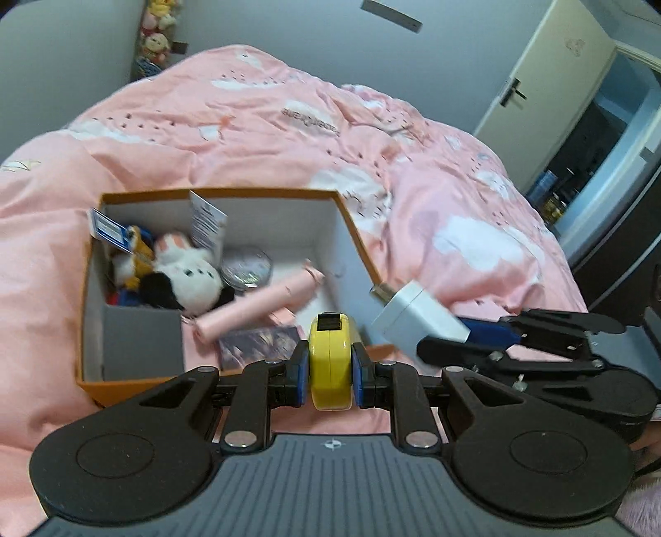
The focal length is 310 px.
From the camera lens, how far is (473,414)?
0.220 ft

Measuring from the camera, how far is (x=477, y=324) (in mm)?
190

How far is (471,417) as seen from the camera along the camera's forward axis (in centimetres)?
6.8

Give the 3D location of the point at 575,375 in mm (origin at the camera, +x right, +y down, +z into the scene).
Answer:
(125, 51, 116)

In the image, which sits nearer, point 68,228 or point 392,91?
point 68,228

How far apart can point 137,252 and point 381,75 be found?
7.048 ft

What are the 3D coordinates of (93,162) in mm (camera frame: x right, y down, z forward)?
(-327, -155, 308)

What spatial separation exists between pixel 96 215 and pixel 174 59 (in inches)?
89.55

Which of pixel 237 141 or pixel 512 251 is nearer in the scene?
pixel 512 251

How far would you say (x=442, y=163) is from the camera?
73.5 cm

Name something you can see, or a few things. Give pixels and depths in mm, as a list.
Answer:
- grey block (143, 347): 219 mm
- pink tube (256, 308): 332 mm
- charger block (417, 316): 189 mm
- white plush toy (190, 281): 301 mm
- open door (550, 83): 1559 mm
- round tin (247, 269): 407 mm

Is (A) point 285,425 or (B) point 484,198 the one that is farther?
(B) point 484,198

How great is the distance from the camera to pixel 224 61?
881 millimetres

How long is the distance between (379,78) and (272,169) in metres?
1.868

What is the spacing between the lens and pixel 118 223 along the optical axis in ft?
0.992

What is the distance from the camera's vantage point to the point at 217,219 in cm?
31.7

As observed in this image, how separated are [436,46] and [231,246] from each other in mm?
2167

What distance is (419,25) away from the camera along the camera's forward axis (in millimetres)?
1529
